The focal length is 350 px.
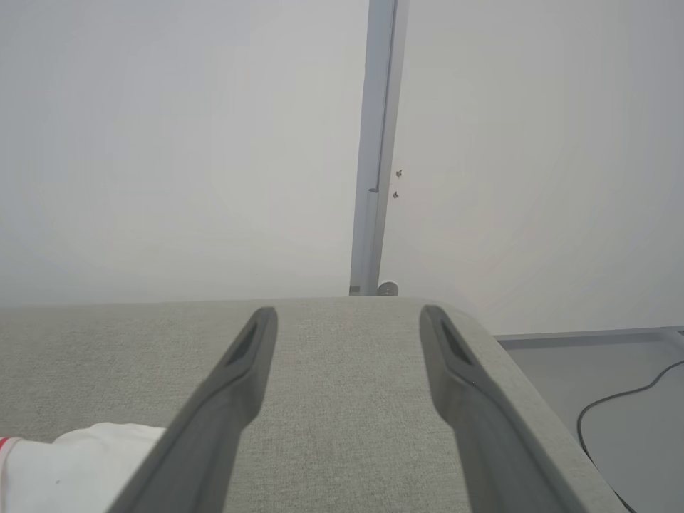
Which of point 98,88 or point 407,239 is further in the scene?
point 407,239

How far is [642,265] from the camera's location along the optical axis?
76.8 cm

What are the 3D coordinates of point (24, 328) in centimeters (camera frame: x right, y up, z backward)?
(-35.8, -8.2, -38.0)

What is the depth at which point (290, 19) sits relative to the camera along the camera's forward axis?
43.2cm

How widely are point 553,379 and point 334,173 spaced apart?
27.19 inches

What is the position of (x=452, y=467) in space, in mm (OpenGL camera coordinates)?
(86, -165, -271)

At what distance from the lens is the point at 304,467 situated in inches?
10.51

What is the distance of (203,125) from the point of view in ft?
1.54

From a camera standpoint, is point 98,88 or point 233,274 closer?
point 98,88

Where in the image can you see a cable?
(648, 386)

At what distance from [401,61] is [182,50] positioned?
29.8 cm

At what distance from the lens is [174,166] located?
486 millimetres

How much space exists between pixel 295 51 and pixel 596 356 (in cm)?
95.3

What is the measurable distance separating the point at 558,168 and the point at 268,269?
554 millimetres

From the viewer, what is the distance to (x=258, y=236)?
1.811 feet

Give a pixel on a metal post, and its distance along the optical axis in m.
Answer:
[377,142], 0.563 m

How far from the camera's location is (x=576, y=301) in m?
0.79

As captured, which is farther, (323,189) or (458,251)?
(458,251)

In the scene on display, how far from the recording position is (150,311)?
429mm
